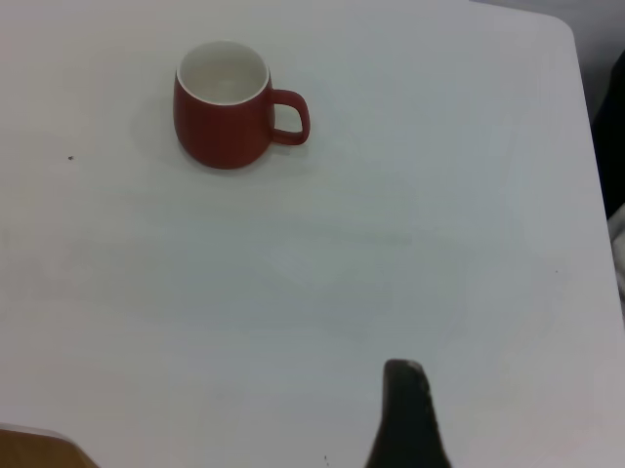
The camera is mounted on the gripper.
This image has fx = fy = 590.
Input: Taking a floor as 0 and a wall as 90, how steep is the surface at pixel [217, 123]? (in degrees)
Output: about 87 degrees
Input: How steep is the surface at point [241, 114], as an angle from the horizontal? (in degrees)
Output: about 88 degrees
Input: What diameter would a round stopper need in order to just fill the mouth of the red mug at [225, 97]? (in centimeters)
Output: about 8.3 centimeters
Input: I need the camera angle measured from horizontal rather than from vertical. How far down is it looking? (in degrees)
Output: about 59 degrees
